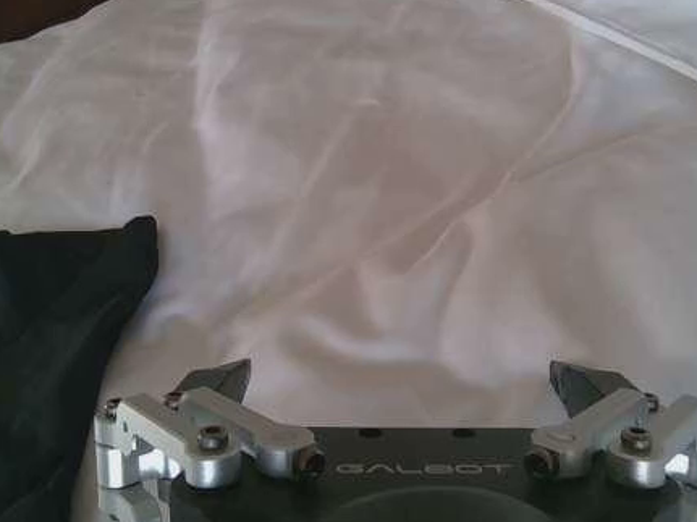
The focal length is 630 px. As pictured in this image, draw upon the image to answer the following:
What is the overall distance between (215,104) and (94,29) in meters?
0.626

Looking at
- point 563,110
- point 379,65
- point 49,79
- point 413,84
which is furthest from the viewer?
point 49,79

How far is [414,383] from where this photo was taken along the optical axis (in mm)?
235

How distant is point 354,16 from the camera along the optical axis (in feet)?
1.944

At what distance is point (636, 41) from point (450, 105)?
0.376 ft

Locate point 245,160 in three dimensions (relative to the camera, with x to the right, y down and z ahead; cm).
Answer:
(-7.4, -7.2, 45.5)

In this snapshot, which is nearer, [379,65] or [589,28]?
[589,28]

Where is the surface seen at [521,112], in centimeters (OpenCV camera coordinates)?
(10.2, -8.8, 36.4)

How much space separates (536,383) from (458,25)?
14.10 inches

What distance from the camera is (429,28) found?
0.508 metres

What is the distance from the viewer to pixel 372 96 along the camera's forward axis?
44.9cm

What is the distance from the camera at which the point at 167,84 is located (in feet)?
2.171

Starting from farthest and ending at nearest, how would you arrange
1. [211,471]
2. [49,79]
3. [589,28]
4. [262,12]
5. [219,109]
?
[49,79], [262,12], [219,109], [589,28], [211,471]

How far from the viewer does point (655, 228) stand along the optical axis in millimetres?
242

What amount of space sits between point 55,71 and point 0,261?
21.86 inches

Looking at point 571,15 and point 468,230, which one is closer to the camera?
point 468,230

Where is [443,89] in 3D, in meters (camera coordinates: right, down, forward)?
(0.064, -0.116, 0.419)

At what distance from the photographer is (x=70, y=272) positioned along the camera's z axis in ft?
1.403

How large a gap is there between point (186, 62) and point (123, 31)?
1.037ft

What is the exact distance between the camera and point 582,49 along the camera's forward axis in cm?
38.4

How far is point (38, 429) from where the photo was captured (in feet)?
0.993

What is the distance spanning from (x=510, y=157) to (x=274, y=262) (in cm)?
14.2

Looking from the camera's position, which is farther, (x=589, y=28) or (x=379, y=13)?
(x=379, y=13)
